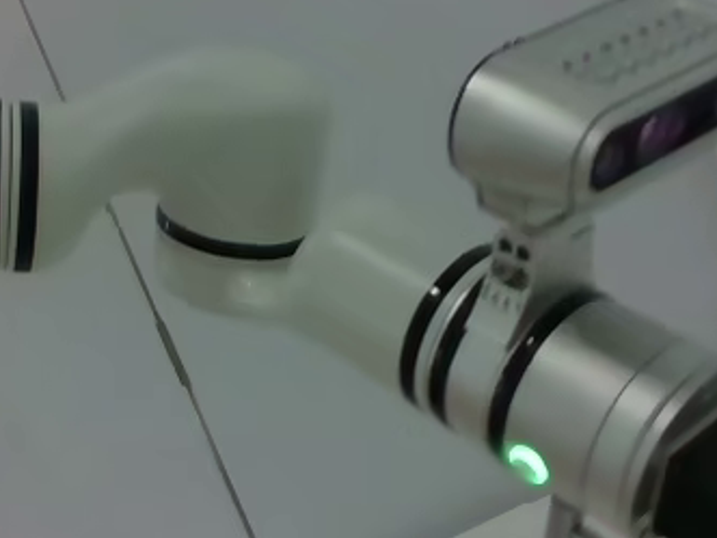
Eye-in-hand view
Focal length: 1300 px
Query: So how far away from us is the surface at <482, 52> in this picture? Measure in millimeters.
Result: about 904 mm
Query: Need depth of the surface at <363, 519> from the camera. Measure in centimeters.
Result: about 89.6 cm
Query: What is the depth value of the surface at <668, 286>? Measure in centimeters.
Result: about 95.2 cm
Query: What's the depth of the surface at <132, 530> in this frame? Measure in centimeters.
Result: about 84.8 cm
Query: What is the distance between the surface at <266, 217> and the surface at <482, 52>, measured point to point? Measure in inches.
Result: about 16.6 in
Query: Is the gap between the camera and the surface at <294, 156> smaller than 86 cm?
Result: yep
